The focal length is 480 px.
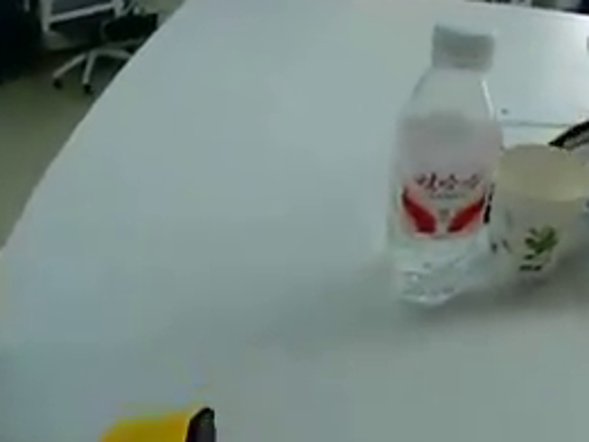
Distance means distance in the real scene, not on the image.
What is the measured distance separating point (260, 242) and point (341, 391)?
136 millimetres

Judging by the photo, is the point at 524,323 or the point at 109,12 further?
the point at 109,12

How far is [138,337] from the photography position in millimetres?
294

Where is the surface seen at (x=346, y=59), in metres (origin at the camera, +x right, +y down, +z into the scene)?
(0.062, -0.218, 0.625)

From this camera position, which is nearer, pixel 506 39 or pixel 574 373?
pixel 574 373

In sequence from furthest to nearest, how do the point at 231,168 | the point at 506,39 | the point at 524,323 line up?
1. the point at 506,39
2. the point at 231,168
3. the point at 524,323

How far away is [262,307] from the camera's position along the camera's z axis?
306 mm

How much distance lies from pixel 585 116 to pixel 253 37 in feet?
1.640

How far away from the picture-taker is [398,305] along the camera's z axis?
299 millimetres

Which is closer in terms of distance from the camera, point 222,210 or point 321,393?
point 321,393

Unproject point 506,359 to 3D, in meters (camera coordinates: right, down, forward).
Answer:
(0.122, 0.085, 0.257)

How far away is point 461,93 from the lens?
21.4cm

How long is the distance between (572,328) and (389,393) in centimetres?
13.1

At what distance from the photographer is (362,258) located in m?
0.335

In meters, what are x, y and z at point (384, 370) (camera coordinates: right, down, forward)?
(0.048, 0.086, 0.262)

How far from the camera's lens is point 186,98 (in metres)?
0.549

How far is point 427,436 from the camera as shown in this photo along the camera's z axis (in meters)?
0.228

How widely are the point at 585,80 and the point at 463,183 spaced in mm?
531

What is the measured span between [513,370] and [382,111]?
330 millimetres

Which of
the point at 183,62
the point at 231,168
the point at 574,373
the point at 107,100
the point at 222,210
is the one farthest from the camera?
the point at 183,62

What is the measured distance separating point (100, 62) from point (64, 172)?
2.649 metres

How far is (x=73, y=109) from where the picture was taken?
2239 millimetres

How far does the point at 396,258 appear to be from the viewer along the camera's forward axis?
0.289 meters
